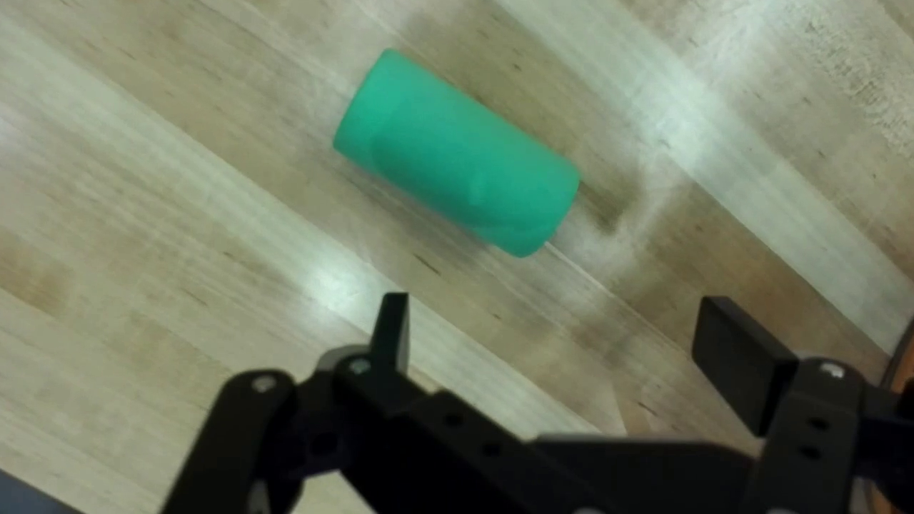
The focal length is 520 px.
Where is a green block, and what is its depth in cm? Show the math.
Location: (458, 153)
Endpoints: (356, 94), (560, 224)
Size in pixels = sqrt((560 - 356)^2 + (224 - 94)^2) = 242 px
True size: about 7.4 cm
Distance = focal length * true size / size in pixels = 520 * 7.4 / 242 = 15.9 cm
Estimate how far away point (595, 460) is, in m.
0.089
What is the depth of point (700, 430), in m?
0.241
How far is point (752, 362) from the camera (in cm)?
13.0
